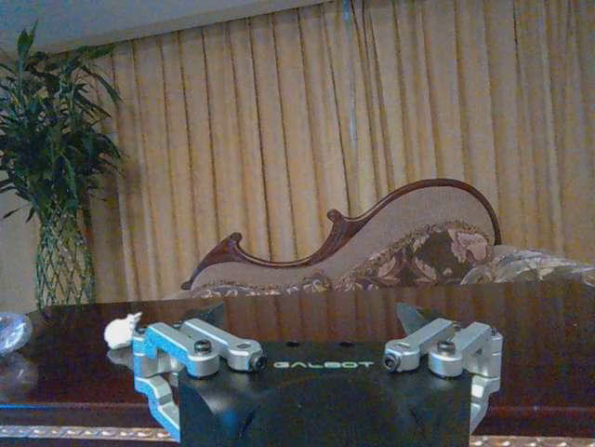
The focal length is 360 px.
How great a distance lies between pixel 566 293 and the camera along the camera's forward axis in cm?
60.3

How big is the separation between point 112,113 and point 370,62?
189.3cm

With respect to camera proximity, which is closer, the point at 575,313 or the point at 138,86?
the point at 575,313

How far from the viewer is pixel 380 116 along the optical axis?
2397mm

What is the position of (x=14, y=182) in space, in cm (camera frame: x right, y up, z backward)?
(-152.2, 23.5, -195.8)

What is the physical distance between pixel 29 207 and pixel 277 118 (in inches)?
79.40

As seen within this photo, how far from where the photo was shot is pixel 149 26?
7.912 ft

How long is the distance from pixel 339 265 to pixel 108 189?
1.895m

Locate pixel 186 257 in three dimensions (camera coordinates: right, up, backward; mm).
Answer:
(-795, -231, -2683)

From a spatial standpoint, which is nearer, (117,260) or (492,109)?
(492,109)

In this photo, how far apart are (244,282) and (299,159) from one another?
1.014 meters

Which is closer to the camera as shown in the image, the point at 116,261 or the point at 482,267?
the point at 482,267

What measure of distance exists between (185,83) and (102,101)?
65.0 centimetres

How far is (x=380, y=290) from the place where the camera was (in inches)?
28.66

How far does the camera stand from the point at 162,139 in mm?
2641

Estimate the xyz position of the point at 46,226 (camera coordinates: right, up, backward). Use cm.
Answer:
(-139.7, -0.3, -203.5)

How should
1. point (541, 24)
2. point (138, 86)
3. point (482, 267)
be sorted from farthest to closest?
point (138, 86) → point (541, 24) → point (482, 267)

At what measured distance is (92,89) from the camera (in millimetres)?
2572

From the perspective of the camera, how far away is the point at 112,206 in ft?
8.950

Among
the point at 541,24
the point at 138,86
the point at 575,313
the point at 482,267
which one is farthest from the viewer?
the point at 138,86

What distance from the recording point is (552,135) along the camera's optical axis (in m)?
2.217

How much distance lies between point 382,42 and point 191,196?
167.4cm

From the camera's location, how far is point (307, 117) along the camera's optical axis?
245.6 centimetres
